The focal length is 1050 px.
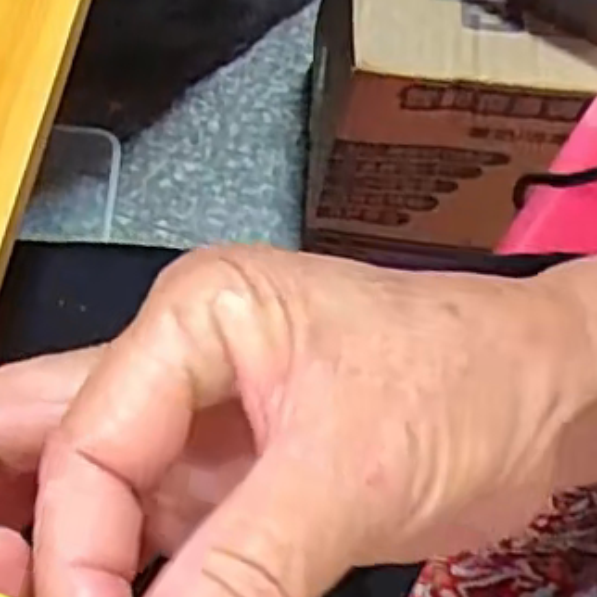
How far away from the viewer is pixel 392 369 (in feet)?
0.614

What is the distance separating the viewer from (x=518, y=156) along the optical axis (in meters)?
0.762

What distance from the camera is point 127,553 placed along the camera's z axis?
6.95 inches

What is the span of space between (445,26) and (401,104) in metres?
0.058

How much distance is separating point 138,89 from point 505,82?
406 mm

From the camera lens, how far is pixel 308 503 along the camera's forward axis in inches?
6.86

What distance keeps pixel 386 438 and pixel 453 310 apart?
0.099 ft

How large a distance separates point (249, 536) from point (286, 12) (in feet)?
2.948

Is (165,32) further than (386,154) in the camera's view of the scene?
Yes

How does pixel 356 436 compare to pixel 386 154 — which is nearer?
pixel 356 436

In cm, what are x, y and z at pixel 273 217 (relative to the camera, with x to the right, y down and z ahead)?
(-2.2, -7.1, 91.0)

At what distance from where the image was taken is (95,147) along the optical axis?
3.024 ft

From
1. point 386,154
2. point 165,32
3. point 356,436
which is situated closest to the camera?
point 356,436

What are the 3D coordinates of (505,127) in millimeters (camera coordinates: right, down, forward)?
(140, -117, 720)

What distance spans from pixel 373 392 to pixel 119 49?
78.5cm

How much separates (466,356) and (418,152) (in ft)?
1.910

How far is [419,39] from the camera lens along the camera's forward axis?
0.683 m

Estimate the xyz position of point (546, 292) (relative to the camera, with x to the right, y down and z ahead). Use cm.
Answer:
(4.9, -0.2, 21.4)

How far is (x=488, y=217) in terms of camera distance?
85.5 centimetres

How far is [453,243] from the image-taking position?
89.2cm

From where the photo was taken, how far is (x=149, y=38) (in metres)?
0.920

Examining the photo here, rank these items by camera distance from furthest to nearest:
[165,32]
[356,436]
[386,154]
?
[165,32] > [386,154] > [356,436]
